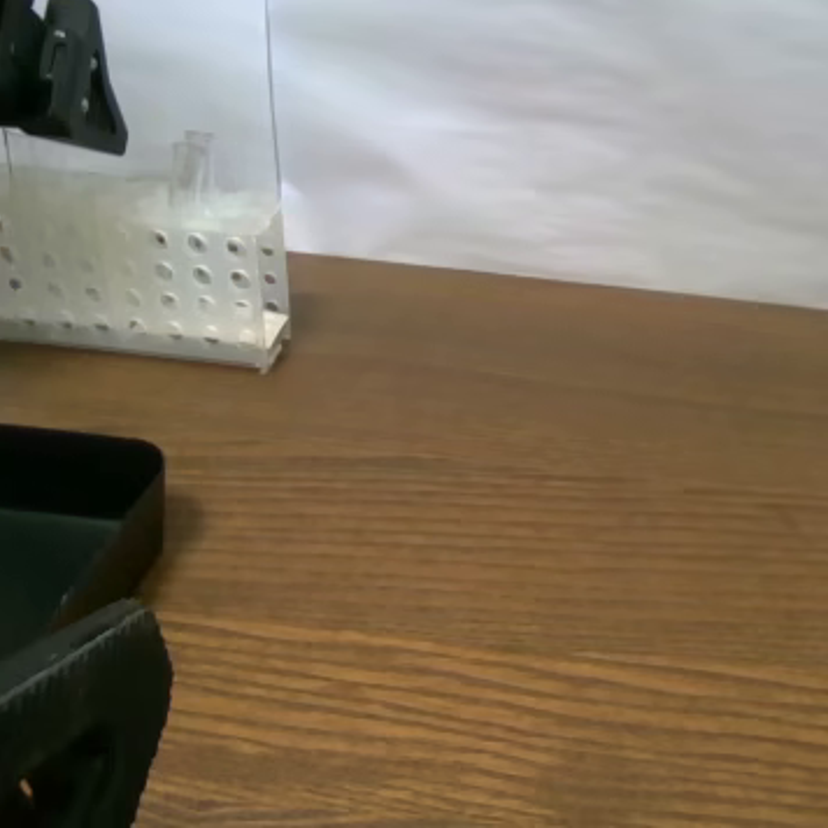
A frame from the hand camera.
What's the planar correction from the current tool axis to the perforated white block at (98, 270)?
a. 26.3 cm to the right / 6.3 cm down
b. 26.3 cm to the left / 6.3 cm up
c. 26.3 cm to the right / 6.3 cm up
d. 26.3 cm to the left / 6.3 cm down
d
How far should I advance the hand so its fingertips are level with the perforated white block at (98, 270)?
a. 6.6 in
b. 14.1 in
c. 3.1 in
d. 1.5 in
b
